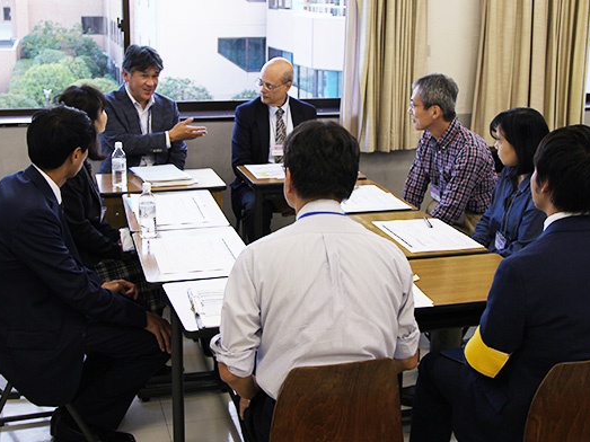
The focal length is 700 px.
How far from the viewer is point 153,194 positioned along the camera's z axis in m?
3.46

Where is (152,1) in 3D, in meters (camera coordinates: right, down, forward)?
(-0.95, -1.47, 4.67)

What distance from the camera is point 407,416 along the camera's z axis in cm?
286

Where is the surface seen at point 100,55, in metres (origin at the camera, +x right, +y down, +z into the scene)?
(-1.31, -1.11, 4.67)

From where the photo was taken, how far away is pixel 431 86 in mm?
3648

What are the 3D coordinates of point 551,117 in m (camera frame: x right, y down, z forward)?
(1.89, -0.76, 5.22)

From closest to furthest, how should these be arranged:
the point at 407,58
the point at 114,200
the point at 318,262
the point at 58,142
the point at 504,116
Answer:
the point at 318,262
the point at 58,142
the point at 504,116
the point at 114,200
the point at 407,58

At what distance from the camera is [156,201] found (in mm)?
3332

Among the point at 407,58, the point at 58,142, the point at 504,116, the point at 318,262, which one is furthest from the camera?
the point at 407,58

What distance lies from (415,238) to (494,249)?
37 cm

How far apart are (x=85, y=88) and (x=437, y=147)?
6.00 feet

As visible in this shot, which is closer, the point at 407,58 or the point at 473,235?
the point at 473,235

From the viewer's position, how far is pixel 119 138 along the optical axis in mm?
4069

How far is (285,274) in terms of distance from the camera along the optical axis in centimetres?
164

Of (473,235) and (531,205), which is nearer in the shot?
(531,205)

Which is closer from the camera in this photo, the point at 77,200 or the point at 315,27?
the point at 77,200

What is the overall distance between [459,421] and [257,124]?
107 inches

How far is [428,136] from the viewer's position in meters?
3.84

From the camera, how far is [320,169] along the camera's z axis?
171 centimetres

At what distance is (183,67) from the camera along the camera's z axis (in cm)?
488

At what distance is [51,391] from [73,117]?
0.93m

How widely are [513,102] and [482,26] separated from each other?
1.99ft

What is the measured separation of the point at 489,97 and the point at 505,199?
7.39 ft
